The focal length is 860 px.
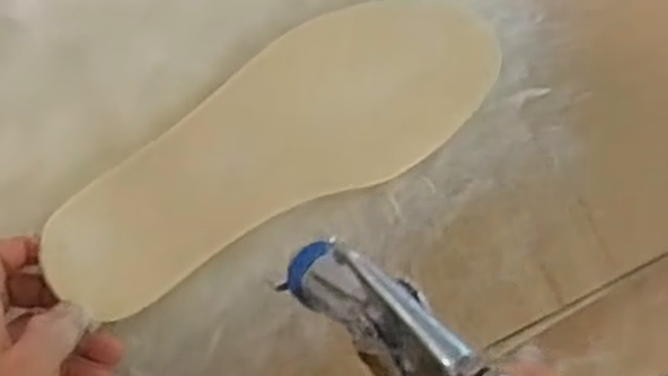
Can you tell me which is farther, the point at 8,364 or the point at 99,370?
the point at 99,370

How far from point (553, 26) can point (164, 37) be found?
0.746 ft

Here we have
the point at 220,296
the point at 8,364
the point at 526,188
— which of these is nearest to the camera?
the point at 8,364

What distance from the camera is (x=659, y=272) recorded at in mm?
524

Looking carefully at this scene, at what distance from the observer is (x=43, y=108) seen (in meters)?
0.432

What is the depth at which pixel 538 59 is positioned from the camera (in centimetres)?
50.6

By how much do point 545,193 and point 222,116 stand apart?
0.188m

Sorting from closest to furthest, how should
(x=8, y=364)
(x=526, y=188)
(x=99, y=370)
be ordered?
(x=8, y=364), (x=99, y=370), (x=526, y=188)

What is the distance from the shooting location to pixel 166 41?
450 mm

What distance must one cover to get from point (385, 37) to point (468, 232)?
0.116 m

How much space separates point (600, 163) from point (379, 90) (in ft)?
0.454

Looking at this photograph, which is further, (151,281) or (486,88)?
(486,88)

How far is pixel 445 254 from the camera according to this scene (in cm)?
47.5

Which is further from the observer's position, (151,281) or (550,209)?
(550,209)

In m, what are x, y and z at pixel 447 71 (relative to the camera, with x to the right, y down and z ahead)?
(0.062, -0.065, 0.481)

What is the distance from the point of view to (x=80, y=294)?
408 mm

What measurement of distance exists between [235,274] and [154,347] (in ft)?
0.183

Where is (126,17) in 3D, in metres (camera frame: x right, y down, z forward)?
(-0.110, -0.091, 0.446)

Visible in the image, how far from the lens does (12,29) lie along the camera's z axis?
43.3 cm

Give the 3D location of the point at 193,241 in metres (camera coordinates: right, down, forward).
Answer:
(-0.074, 0.027, 0.445)

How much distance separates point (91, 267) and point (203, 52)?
12.8 centimetres

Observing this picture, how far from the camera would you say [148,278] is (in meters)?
0.431

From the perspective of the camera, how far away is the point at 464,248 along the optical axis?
0.478 meters
